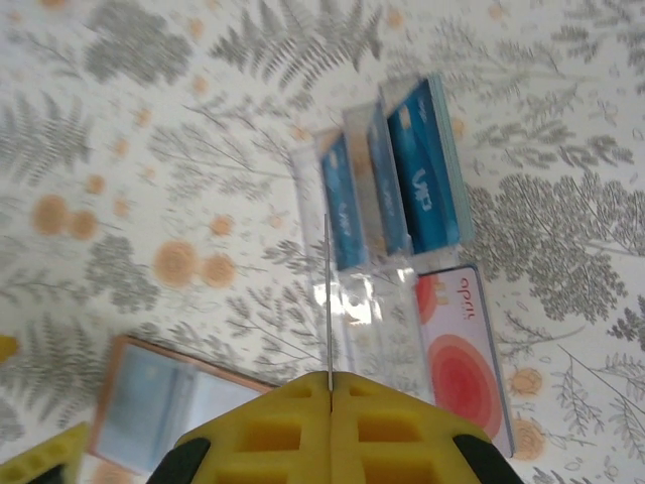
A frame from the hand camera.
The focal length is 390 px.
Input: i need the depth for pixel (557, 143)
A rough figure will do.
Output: 29 centimetres.
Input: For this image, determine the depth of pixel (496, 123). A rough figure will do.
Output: 30 centimetres.
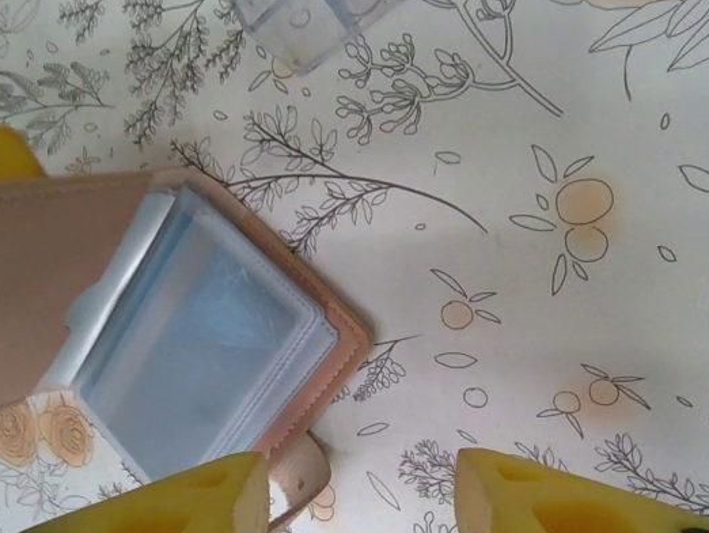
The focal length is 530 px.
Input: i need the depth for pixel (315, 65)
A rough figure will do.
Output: 15 centimetres.
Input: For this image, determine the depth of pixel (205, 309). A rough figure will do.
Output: 17 centimetres.
